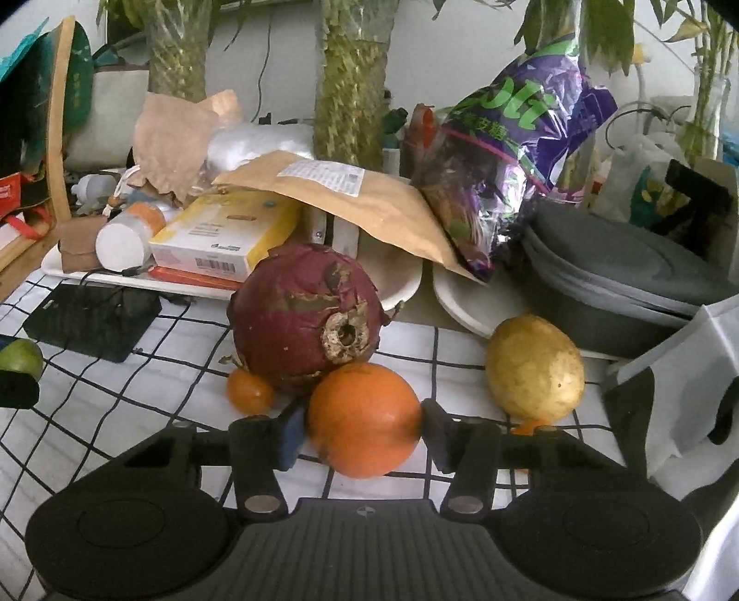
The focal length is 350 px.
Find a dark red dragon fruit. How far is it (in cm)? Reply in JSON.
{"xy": [305, 323], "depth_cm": 14.5}
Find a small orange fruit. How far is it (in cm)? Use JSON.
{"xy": [250, 392], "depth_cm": 16.7}
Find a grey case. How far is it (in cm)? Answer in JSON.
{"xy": [618, 277], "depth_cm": 16.7}
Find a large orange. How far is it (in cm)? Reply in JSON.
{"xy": [364, 419], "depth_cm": 12.3}
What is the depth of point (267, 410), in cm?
17.5
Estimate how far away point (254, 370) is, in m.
0.161
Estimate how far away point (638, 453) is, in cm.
14.8
